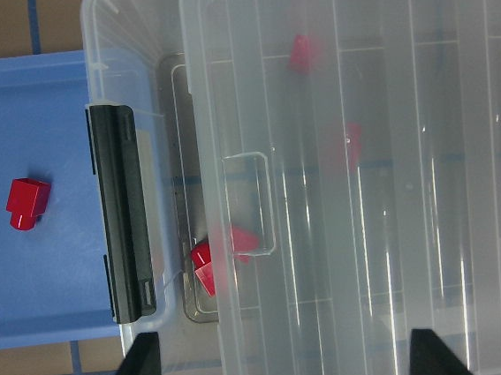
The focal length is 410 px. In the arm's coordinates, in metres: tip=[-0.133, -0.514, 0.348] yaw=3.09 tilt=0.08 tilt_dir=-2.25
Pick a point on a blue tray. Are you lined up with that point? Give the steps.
Blue tray: at (44, 306)
Going straight down, the gripper lands at: (249, 227)
Error right in the picture ≈ -0.251 m
Error up in the picture ≈ -0.091 m
Picture right, in the arm's axes = (cos(yaw), sin(yaw)) = (cos(3.09), sin(3.09)) = (-0.999, 0.052)
Picture up, in the arm's axes = (-sin(yaw), cos(yaw)) = (-0.052, -0.999)
Move = error right × picture right + error up × picture up = -0.251 × (-0.999, 0.052) + (-0.091) × (-0.052, -0.999) = (0.255, 0.078) m
Goal = tip + move = (-0.133, -0.514) + (0.255, 0.078) = (0.122, -0.436) m
Length of the move = √(0.255² + 0.078²) = 0.267 m
Lined up (within 0.02 m)? 0.267 ≥ 0.02, so no
